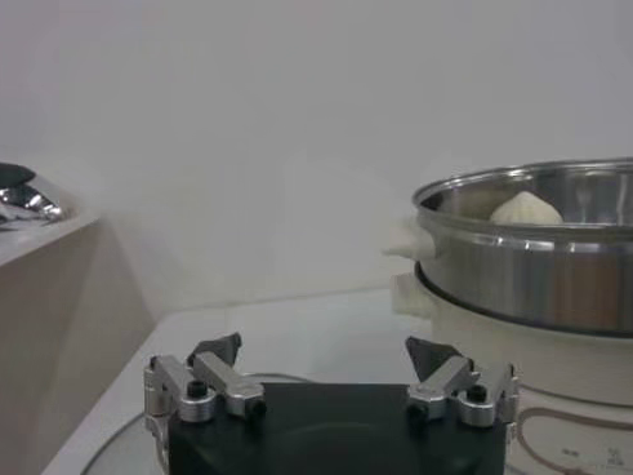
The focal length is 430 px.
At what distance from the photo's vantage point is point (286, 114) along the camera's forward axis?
27.04 inches

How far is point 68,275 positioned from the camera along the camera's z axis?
0.766m

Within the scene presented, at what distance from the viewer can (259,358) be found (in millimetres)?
596

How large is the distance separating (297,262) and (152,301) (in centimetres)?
28.0

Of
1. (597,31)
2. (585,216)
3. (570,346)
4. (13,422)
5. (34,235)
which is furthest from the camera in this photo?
(13,422)

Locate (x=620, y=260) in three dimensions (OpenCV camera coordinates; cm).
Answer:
(18.6, 1.4, 26.1)

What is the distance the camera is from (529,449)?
0.332m

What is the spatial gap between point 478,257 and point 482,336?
0.066 m

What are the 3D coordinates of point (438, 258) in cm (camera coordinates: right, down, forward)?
(10.1, 1.8, 35.3)

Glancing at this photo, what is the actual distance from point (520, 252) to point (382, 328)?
0.361 metres

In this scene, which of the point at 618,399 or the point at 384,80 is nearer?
the point at 618,399

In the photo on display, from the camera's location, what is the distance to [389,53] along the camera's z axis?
2.170 feet

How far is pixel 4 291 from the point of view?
77.5 cm

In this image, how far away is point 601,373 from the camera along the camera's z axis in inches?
11.29

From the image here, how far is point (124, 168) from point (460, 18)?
1.939ft

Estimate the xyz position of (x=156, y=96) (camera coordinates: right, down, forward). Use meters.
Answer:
(-0.259, -0.228, 0.681)

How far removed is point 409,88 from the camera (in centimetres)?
67.5

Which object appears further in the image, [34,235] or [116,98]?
[116,98]

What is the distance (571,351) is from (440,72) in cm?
50.7

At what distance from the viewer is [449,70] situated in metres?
0.668

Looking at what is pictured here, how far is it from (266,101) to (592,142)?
1.763ft

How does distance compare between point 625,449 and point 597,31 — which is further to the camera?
point 597,31

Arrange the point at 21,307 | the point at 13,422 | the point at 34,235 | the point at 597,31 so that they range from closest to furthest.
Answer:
the point at 34,235, the point at 597,31, the point at 21,307, the point at 13,422
